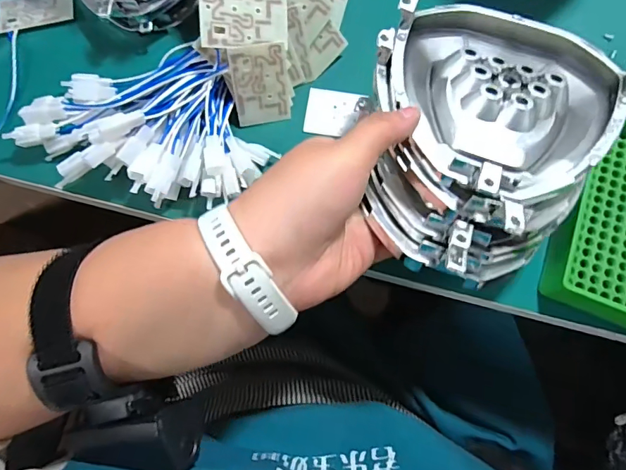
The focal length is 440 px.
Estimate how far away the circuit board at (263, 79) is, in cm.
31.8
